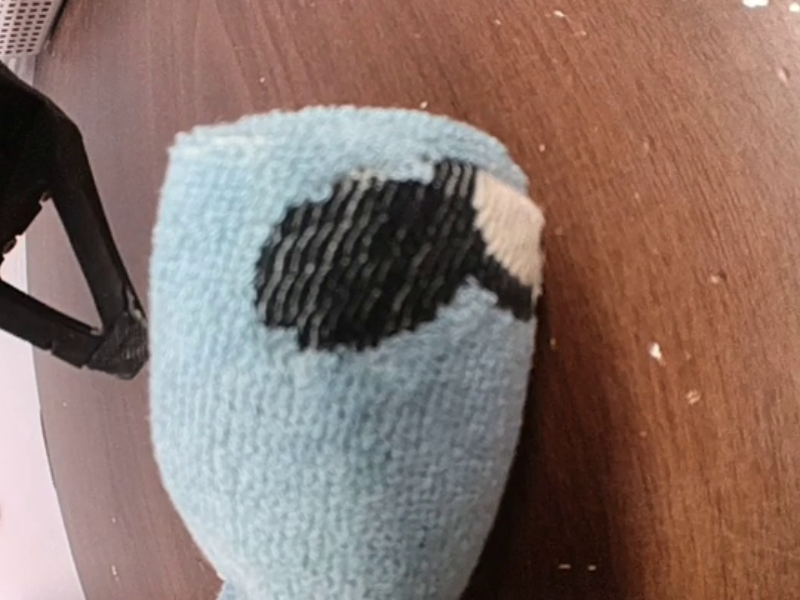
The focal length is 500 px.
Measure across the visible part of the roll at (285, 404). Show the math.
Actual size ≈ 5.0 cm
Endpoints: (150, 404), (523, 404)
Size in pixels = 523 − 150 = 373 px
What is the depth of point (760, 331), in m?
0.06
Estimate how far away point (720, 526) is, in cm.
6.6
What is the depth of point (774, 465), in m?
0.06
